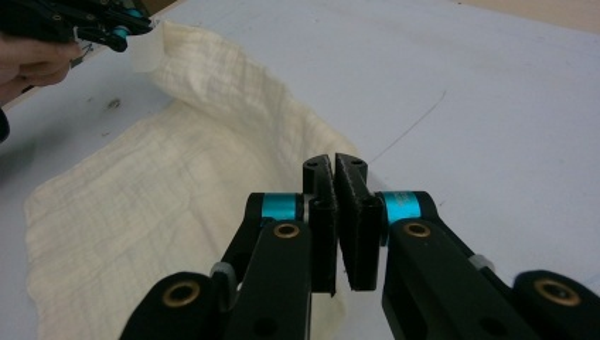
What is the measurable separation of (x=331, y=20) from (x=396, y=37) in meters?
0.087

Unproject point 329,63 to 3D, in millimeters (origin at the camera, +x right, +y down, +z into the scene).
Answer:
(29, -104, 302)

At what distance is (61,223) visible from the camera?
270mm

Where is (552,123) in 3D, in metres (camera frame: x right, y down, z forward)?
(0.164, -0.030, 0.198)

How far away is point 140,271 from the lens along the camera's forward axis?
21.7 cm

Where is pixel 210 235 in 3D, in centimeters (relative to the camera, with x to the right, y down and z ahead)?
(-6.4, 4.7, 21.9)

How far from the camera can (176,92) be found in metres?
0.283

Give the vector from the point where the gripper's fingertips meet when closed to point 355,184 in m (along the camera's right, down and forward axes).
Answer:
(0.007, -0.002, -0.024)

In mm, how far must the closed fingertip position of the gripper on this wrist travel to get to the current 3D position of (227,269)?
55

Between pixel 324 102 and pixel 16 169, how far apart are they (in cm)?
35.5

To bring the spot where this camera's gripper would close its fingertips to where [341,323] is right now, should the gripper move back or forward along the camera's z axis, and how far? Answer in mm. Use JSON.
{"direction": "forward", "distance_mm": 51}

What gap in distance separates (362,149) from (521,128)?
104mm

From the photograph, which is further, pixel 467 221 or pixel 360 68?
pixel 360 68

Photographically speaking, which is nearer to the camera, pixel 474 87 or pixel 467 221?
pixel 467 221

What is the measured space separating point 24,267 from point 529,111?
0.403 metres

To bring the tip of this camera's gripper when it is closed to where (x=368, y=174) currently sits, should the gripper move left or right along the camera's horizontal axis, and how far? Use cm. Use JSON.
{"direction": "right", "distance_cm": 3.9}

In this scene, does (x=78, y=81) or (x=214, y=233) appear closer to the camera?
(x=214, y=233)

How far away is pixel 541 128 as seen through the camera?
198 mm

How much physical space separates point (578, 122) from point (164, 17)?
538 millimetres

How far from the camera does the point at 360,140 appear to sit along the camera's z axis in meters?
0.233

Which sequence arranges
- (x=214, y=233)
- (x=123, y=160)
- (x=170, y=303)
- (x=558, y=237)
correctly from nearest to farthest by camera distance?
(x=170, y=303)
(x=558, y=237)
(x=214, y=233)
(x=123, y=160)

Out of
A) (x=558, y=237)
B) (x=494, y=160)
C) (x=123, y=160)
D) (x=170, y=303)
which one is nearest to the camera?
(x=170, y=303)

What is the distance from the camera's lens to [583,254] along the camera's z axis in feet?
0.498

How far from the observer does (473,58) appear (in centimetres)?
25.2

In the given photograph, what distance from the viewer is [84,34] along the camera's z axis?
0.826ft

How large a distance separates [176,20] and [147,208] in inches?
13.86

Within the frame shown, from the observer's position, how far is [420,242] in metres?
0.064
